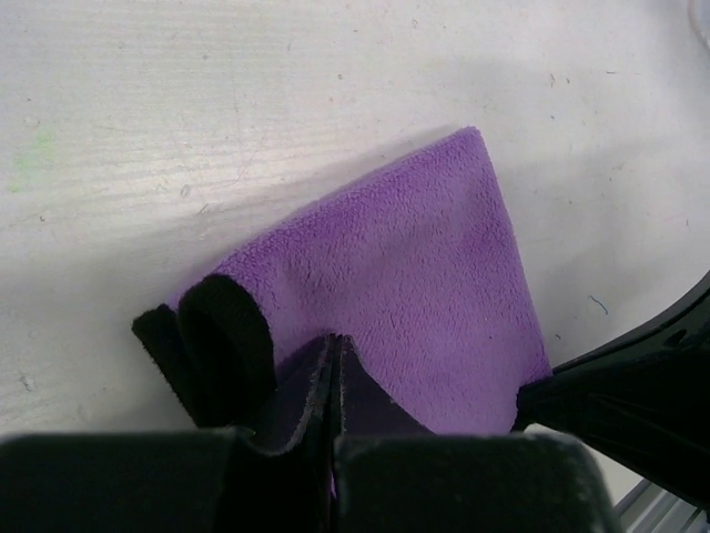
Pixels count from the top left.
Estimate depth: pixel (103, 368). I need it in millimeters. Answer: 124 millimeters
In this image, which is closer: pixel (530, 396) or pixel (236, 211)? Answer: pixel (236, 211)
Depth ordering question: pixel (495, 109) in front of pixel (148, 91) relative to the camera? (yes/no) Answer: no
